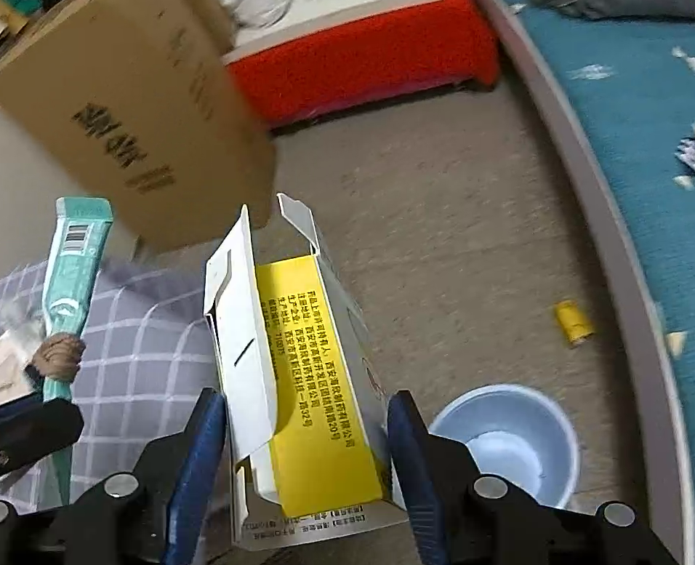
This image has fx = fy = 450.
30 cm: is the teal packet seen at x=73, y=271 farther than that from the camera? no
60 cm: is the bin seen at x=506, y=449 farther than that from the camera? yes
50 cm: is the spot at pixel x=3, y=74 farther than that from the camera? yes
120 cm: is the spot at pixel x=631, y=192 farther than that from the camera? no
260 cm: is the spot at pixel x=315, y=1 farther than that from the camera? no
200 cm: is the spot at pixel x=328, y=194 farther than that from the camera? no
